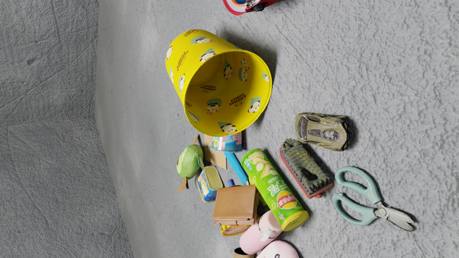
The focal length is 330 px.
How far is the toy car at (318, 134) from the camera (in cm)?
68.4
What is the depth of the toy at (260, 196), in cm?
90.2
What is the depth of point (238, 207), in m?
0.86
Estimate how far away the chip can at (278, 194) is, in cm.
82.2
